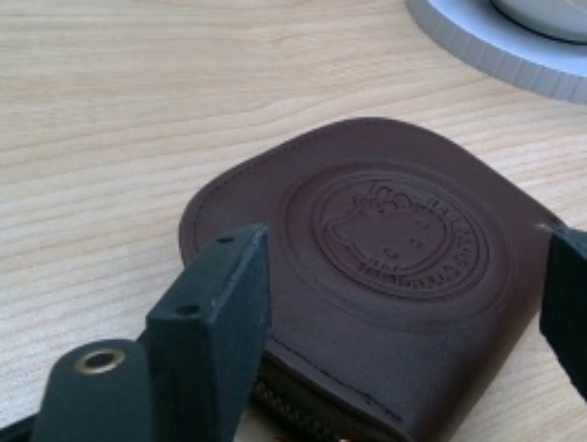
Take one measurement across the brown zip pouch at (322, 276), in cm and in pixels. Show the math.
Real size ≈ 8.5 cm
Edges: (201, 190), (480, 390)
Size in the image = sqrt((480 - 201)^2 + (390 - 190)^2) = 343 px
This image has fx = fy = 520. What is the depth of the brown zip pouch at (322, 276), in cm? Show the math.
Distance = focal length * real size / size in the image = 520 * 8.5 / 343 = 12.9 cm
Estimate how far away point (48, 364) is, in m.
0.128
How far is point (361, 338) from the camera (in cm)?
11.5
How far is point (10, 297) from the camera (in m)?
0.137
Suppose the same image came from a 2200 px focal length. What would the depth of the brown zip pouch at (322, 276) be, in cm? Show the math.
Distance = focal length * real size / size in the image = 2200 * 8.5 / 343 = 54.5 cm
